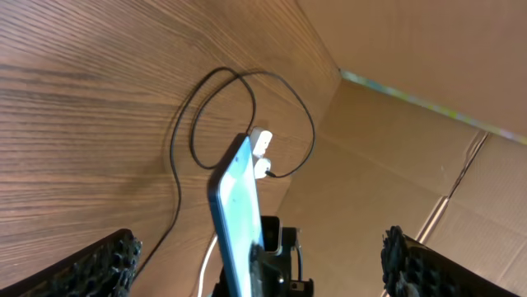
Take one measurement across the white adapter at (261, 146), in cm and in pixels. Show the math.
Real size ≈ 11.1 cm
Edges: (261, 128), (261, 177)
Size in the image = 177 - 128 = 49 px
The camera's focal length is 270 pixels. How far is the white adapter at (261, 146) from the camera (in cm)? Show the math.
Depth = focal length · real size / size in the image = 270 · 11.1 / 49 = 61.2 cm
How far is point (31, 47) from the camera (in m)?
0.234
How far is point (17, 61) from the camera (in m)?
0.231
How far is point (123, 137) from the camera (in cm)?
34.6
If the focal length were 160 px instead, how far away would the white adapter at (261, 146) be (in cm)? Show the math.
Depth = focal length · real size / size in the image = 160 · 11.1 / 49 = 36.2 cm
